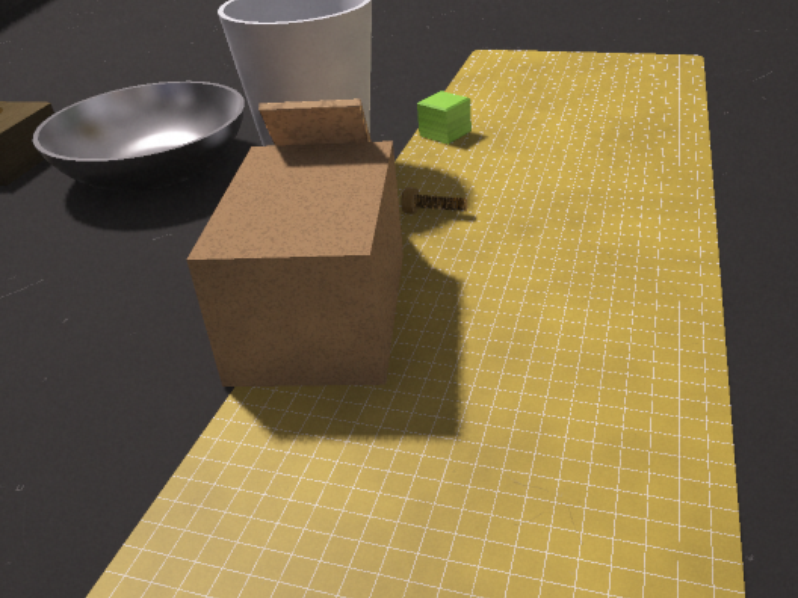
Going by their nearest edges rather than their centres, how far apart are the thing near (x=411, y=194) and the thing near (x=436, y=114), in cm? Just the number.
8.6
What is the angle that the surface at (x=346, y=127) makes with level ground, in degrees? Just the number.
59
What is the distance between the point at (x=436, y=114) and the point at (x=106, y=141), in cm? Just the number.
23.5
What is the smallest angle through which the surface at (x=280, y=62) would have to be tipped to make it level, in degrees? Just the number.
83
